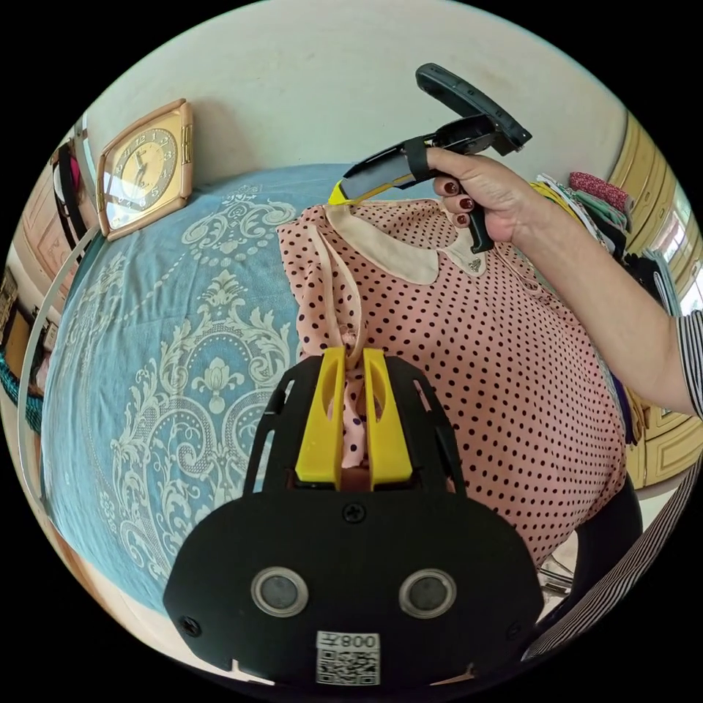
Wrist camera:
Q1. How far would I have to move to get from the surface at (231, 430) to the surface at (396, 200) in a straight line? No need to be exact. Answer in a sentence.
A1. Taking depth into account, the surface at (231, 430) and the surface at (396, 200) are 18 inches apart.

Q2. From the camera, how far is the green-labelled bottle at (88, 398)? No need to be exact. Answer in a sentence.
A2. There isn't a green-labelled bottle in this view.

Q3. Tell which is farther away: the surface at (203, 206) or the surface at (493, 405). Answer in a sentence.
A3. Of the surface at (203, 206) and the surface at (493, 405), the more distant from the viewpoint is the surface at (203, 206).

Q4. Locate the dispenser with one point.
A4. I can't tell, because I don't see any dispenser.

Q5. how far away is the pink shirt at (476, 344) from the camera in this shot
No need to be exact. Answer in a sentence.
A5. The distance between the lens and the pink shirt at (476, 344) is 9 inches.

